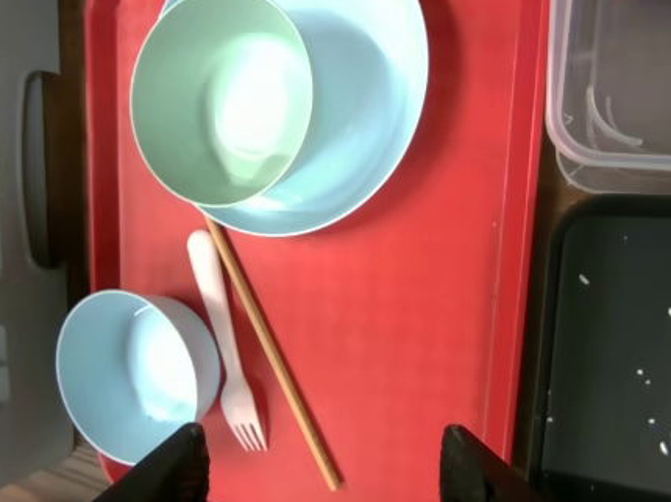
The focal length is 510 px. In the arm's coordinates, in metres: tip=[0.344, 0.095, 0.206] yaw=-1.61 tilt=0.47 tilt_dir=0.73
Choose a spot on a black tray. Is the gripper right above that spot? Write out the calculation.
Black tray: pixel (634, 491)
Going straight down, the gripper lands at: (446, 290)
Gap right in the image ≈ 0.102 m
Gap up in the image ≈ -0.104 m
Image right, in the arm's axes = (cos(yaw), sin(yaw)) = (cos(-1.61), sin(-1.61)) = (-0.039, -0.999)
Image up, in the arm's axes = (-sin(yaw), cos(yaw)) = (0.999, -0.039)
Move = gap right × image right + gap up × image up = 0.102 × (-0.039, -0.999) + (-0.104) × (0.999, -0.039) = (-0.108, -0.098) m
Target = tip + move = (0.344, 0.095) + (-0.108, -0.098) = (0.236, -0.003) m
Distance to move = √((-0.108)² + (-0.098)²) = 0.146 m
Lined up (within 0.02 m)? 0.146 ≥ 0.02, so no
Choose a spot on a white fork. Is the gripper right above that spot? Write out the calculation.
White fork: pixel (236, 396)
Going straight down, the gripper lands at: (446, 290)
Gap right in the image ≈ -0.137 m
Gap up in the image ≈ -0.080 m
Image right, in the arm's axes = (cos(yaw), sin(yaw)) = (cos(-1.61), sin(-1.61)) = (-0.039, -0.999)
Image up, in the arm's axes = (-sin(yaw), cos(yaw)) = (0.999, -0.039)
Move = gap right × image right + gap up × image up = -0.137 × (-0.039, -0.999) + (-0.080) × (0.999, -0.039) = (-0.075, 0.140) m
Target = tip + move = (0.344, 0.095) + (-0.075, 0.140) = (0.269, 0.235) m
Distance to move = √((-0.075)² + 0.140²) = 0.159 m
Lined up (within 0.02 m)? 0.159 ≥ 0.02, so no
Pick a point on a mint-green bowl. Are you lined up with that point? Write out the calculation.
Mint-green bowl: pixel (222, 91)
Going straight down, the gripper lands at: (446, 290)
Gap right in the image ≈ -0.146 m
Gap up in the image ≈ 0.122 m
Image right, in the arm's axes = (cos(yaw), sin(yaw)) = (cos(-1.61), sin(-1.61)) = (-0.039, -0.999)
Image up, in the arm's axes = (-sin(yaw), cos(yaw)) = (0.999, -0.039)
Move = gap right × image right + gap up × image up = -0.146 × (-0.039, -0.999) + 0.122 × (0.999, -0.039) = (0.128, 0.141) m
Target = tip + move = (0.344, 0.095) + (0.128, 0.141) = (0.472, 0.236) m
Distance to move = √(0.128² + 0.141²) = 0.190 m
Lined up (within 0.02 m)? 0.190 ≥ 0.02, so no
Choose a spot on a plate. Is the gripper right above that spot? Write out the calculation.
Plate: pixel (361, 21)
Going straight down, the gripper lands at: (446, 290)
Gap right in the image ≈ -0.051 m
Gap up in the image ≈ 0.153 m
Image right, in the arm's axes = (cos(yaw), sin(yaw)) = (cos(-1.61), sin(-1.61)) = (-0.039, -0.999)
Image up, in the arm's axes = (-sin(yaw), cos(yaw)) = (0.999, -0.039)
Move = gap right × image right + gap up × image up = -0.051 × (-0.039, -0.999) + 0.153 × (0.999, -0.039) = (0.155, 0.045) m
Target = tip + move = (0.344, 0.095) + (0.155, 0.045) = (0.499, 0.140) m
Distance to move = √(0.155² + 0.045²) = 0.161 m
Lined up (within 0.02 m)? 0.161 ≥ 0.02, so no
